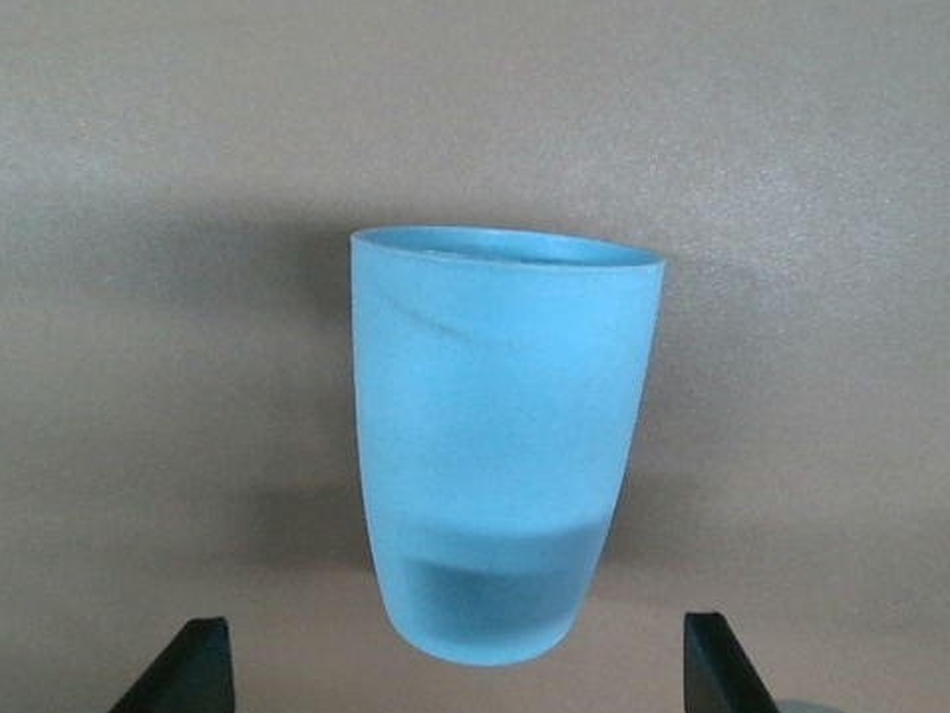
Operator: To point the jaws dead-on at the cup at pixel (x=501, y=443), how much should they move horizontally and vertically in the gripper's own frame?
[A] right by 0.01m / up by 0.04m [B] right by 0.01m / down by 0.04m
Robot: [A]
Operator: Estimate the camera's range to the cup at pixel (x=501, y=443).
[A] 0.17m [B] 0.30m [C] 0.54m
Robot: [A]
